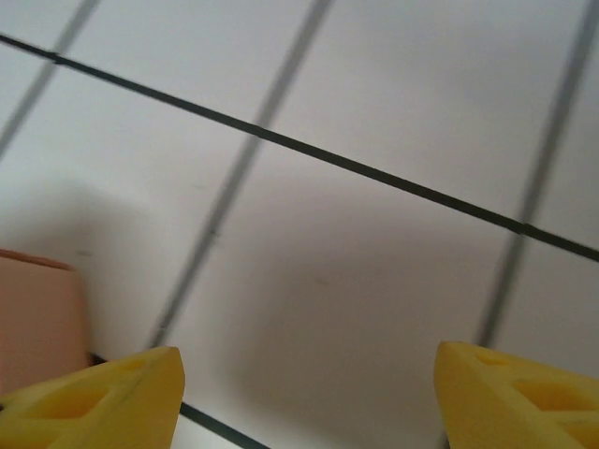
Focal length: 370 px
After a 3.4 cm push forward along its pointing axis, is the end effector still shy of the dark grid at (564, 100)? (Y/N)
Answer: Y
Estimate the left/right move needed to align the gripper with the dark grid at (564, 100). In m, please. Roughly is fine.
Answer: right: 0.09
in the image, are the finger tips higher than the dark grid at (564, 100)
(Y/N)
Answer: N
